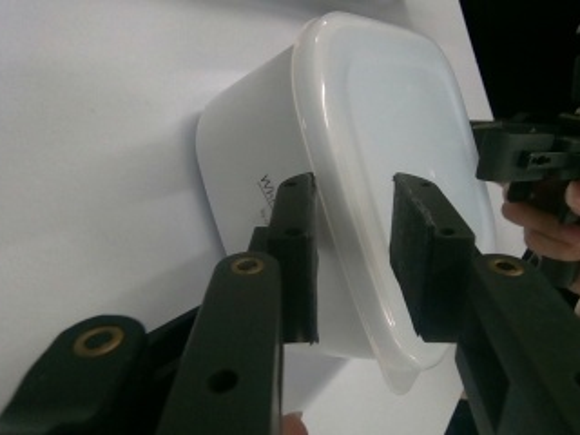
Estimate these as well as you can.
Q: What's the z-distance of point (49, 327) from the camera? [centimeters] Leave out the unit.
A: 10.5
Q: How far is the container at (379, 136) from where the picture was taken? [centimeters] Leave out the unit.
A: 10.9
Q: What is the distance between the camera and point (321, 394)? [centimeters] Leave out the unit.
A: 17.0
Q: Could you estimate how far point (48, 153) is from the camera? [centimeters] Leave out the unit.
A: 11.3
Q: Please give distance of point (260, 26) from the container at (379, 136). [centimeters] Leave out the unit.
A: 11.1
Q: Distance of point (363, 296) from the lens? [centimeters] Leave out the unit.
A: 9.6
